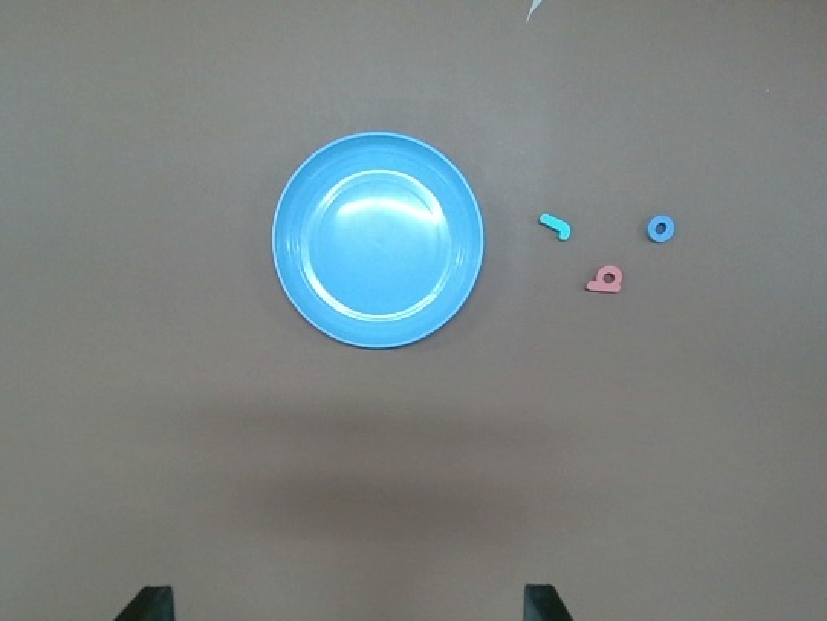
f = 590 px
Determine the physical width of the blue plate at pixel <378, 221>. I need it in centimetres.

19.7 centimetres.

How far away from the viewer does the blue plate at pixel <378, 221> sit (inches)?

22.3 inches.

